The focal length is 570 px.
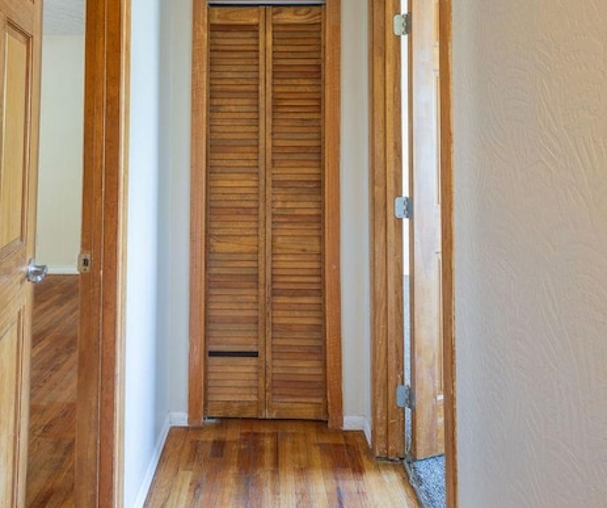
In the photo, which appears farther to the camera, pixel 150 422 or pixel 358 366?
pixel 358 366

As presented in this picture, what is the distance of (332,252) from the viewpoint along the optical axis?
266 cm

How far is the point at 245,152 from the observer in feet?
8.89

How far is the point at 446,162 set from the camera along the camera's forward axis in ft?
4.31

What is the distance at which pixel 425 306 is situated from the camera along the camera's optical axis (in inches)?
87.7

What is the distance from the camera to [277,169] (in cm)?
272

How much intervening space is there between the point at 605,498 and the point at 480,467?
1.41 ft

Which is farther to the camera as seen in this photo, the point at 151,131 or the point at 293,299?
the point at 293,299

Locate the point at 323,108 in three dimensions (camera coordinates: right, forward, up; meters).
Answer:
(0.09, 2.70, 0.69)

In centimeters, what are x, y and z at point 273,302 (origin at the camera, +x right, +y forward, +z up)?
(-15, 273, -23)

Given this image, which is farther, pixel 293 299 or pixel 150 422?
pixel 293 299

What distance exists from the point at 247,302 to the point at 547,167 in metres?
1.99

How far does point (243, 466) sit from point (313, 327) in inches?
29.3

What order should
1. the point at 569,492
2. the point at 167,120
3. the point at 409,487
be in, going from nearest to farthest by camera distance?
1. the point at 569,492
2. the point at 409,487
3. the point at 167,120

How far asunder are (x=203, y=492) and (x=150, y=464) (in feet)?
0.82

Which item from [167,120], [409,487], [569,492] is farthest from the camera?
[167,120]

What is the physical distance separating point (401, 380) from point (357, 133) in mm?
1124

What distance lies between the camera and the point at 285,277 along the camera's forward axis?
2735 millimetres

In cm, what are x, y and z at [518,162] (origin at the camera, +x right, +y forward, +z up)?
(35, 96, 15)

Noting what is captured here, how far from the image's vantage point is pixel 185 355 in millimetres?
2640

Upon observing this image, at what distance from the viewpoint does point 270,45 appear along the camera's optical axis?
2.70 m

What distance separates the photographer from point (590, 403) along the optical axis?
2.47 ft

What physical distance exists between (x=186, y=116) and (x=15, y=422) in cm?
170
